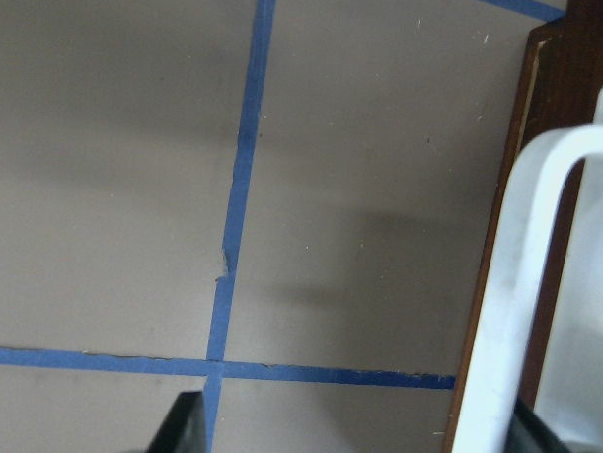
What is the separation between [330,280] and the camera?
0.906 feet

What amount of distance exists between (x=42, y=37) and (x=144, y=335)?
16.2 centimetres

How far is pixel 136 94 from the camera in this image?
0.782 ft

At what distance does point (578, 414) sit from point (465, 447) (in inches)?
2.32

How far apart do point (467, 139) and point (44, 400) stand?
28.7 cm

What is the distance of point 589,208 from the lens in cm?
16.6

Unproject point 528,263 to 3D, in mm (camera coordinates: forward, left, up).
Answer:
(133, -67, -11)

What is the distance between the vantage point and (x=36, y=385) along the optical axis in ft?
0.812

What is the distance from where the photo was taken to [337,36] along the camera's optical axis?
0.256m

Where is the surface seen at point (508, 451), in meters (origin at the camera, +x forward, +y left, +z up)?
(0.126, -0.058, -0.063)

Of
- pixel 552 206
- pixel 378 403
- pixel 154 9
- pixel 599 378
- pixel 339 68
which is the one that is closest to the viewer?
pixel 552 206

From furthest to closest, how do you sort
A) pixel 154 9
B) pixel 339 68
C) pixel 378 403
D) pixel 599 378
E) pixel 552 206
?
1. pixel 378 403
2. pixel 339 68
3. pixel 154 9
4. pixel 599 378
5. pixel 552 206

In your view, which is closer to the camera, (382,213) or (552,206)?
(552,206)

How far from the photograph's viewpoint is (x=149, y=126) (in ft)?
0.794

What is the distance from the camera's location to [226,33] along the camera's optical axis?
9.59 inches

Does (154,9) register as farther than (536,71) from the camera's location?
No

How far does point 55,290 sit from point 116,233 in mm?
44

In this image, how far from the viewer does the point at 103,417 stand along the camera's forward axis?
10.15 inches

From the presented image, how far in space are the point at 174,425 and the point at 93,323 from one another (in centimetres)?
15.0

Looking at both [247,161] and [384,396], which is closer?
[247,161]

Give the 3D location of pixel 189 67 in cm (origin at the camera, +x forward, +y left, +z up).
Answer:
(24.2, 5.9, 8.4)

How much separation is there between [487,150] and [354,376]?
0.544 feet

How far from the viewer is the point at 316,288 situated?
27.5cm
